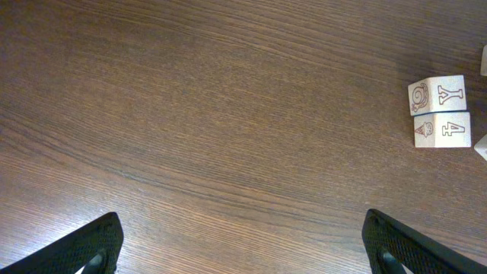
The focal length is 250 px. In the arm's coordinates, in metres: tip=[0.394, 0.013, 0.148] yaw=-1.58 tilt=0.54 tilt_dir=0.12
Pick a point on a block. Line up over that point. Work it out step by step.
Block: pixel (442, 129)
Spot straight below the gripper: (254, 182)
Error right in the image ≈ 0.163 m
Error up in the image ≈ 0.051 m
Image right, in the arm's axes = (cos(yaw), sin(yaw)) = (cos(-1.58), sin(-1.58)) = (-0.009, -1.000)
Image up, in the arm's axes = (-sin(yaw), cos(yaw)) = (1.000, -0.009)
Move = error right × image right + error up × image up = 0.163 × (-0.009, -1.000) + 0.051 × (1.000, -0.009) = (0.050, -0.163) m
Goal = tip + move = (0.394, 0.013) + (0.050, -0.163) = (0.444, -0.150) m
Distance to move = √(0.050² + (-0.163)²) = 0.170 m
Lined up before moving (within 0.02 m)? 0.170 ≥ 0.02, so no
